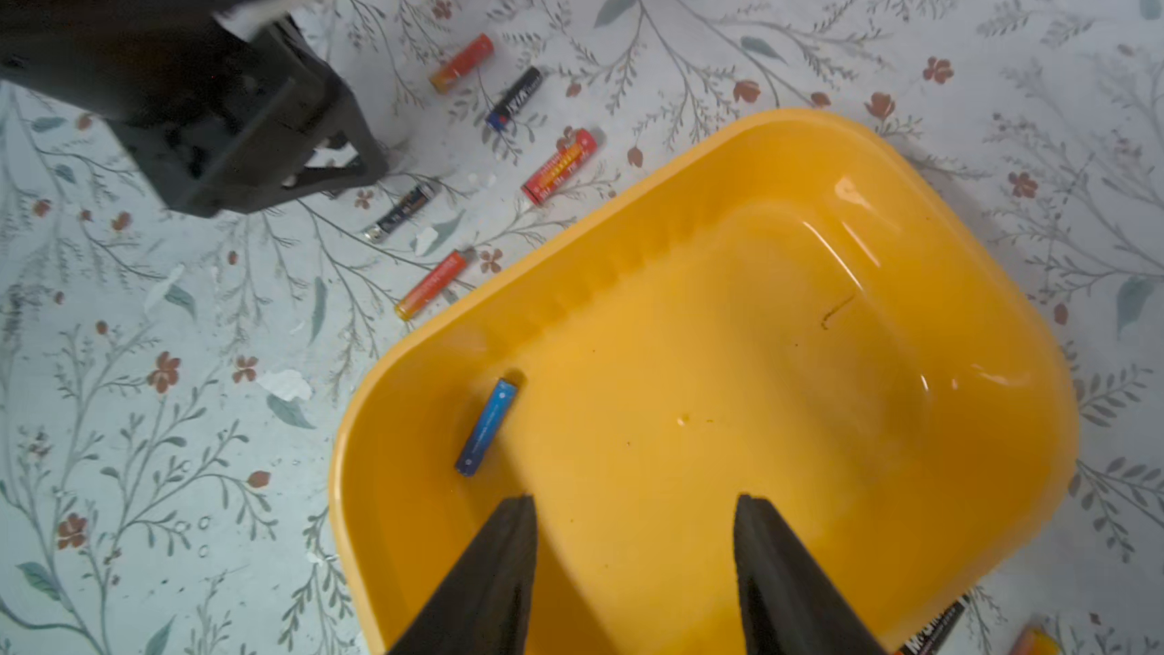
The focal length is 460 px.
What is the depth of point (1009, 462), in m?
0.165
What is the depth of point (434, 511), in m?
0.207
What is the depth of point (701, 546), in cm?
20.8
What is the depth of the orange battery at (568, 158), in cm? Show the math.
Actual span ≈ 4.8 cm
Edge pixels: (529, 197), (591, 136)
Span in pixels = √((591 - 529)² + (197 - 136)²) = 87 px
Distance from the camera = focal length × actual span / span in pixels = 460 × 4.8 / 87 = 25.4 cm
